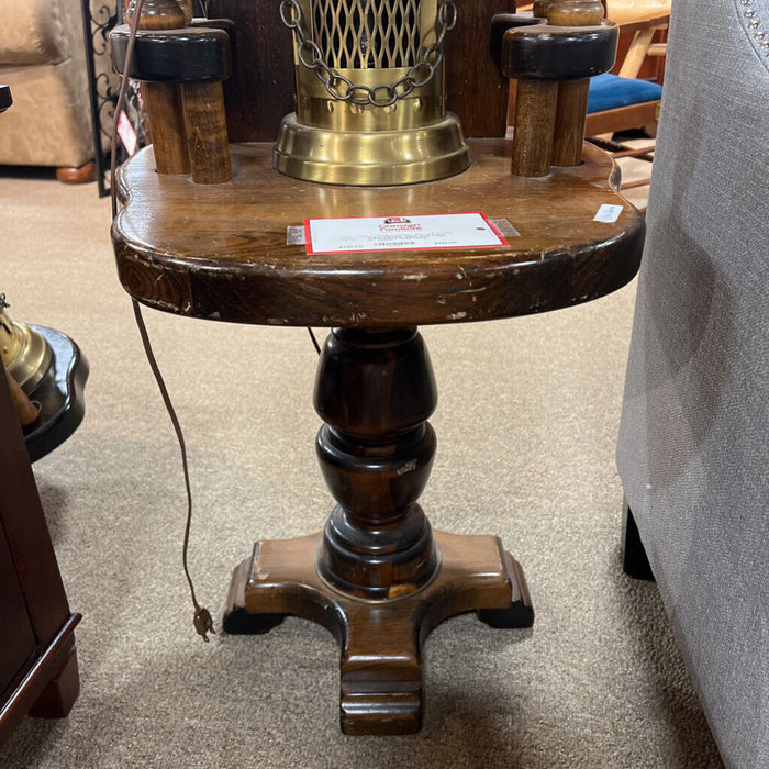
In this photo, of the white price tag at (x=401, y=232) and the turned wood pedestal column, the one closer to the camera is the white price tag.
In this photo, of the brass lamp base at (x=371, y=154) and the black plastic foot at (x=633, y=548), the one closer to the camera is the brass lamp base.
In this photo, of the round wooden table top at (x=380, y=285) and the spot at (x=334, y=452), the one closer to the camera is the round wooden table top at (x=380, y=285).
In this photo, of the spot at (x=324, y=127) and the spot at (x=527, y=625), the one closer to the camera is the spot at (x=324, y=127).
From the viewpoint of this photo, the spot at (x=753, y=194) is 98.9 cm away.
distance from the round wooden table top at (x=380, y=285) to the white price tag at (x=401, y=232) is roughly 7.6 cm
